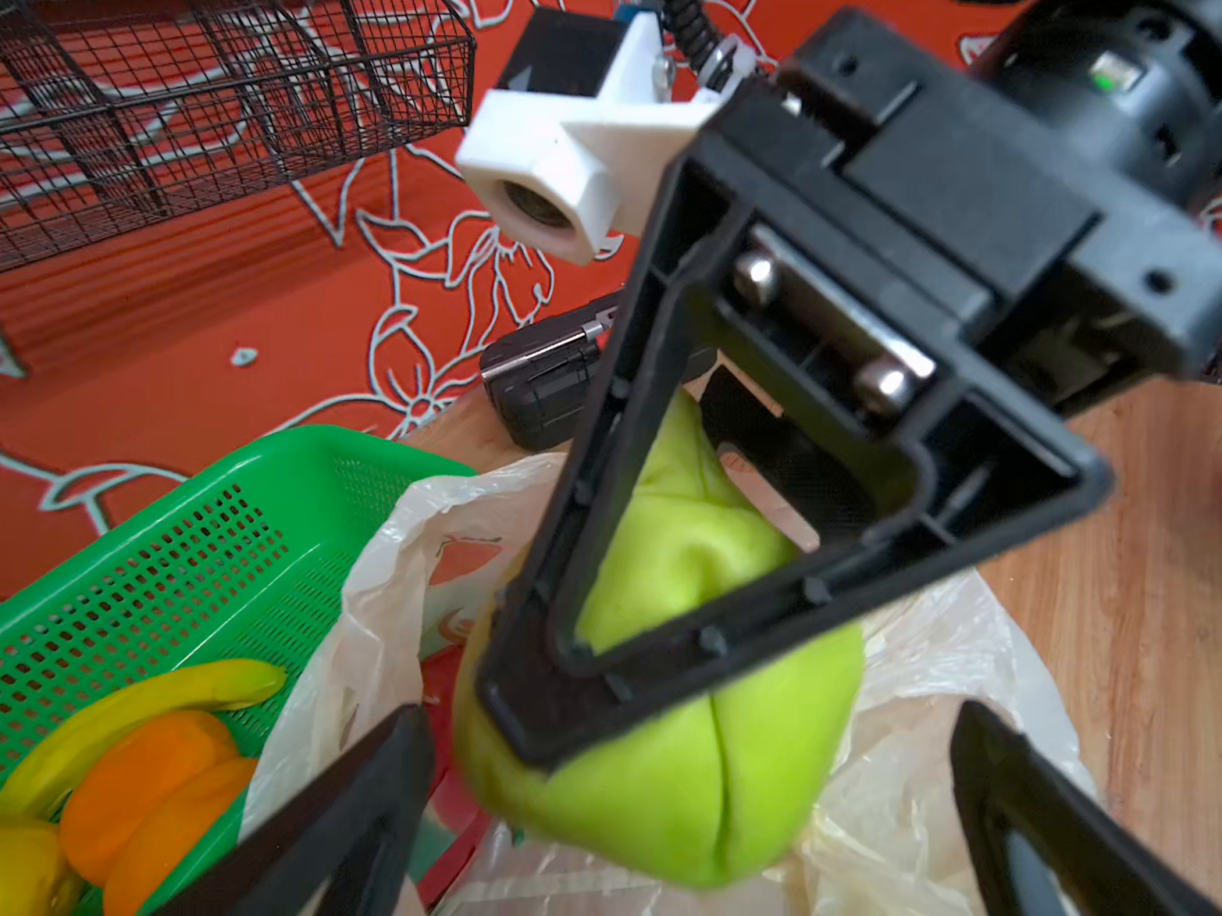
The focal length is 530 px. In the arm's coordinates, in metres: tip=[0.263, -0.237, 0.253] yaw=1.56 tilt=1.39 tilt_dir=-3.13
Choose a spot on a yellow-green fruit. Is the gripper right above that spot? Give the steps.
Yellow-green fruit: pixel (687, 800)
Going straight down, the gripper lands at: (682, 733)
Error right in the picture ≈ 0.002 m
Error up in the picture ≈ -0.013 m
Picture right, in the arm's axes = (cos(yaw), sin(yaw)) = (cos(1.56), sin(1.56)) = (0.011, 1.000)
Picture up, in the arm's axes = (-sin(yaw), cos(yaw)) = (-1.000, 0.011)
Move = error right * picture right + error up * picture up = 0.002 * (0.011, 1.000) + (-0.013) * (-1.000, 0.011) = (0.013, 0.002) m
Goal = tip + move = (0.263, -0.237) + (0.013, 0.002) = (0.276, -0.235) m
Distance to move = sqrt(0.013^2 + 0.002^2) = 0.013 m
Lined up (within 0.02 m)? 0.013 < 0.02, so yes
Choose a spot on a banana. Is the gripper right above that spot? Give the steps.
Banana: pixel (219, 686)
Going straight down, the gripper lands at: (682, 733)
Error right in the picture ≈ -0.331 m
Error up in the picture ≈ 0.137 m
Picture right, in the arm's axes = (cos(yaw), sin(yaw)) = (cos(1.56), sin(1.56)) = (0.011, 1.000)
Picture up, in the arm's axes = (-sin(yaw), cos(yaw)) = (-1.000, 0.011)
Move = error right * picture right + error up * picture up = -0.331 * (0.011, 1.000) + 0.137 * (-1.000, 0.011) = (-0.141, -0.329) m
Goal = tip + move = (0.263, -0.237) + (-0.141, -0.329) = (0.122, -0.566) m
Distance to move = sqrt((-0.141)^2 + (-0.329)^2) = 0.358 m
Lined up (within 0.02 m)? 0.358 >= 0.02, so no
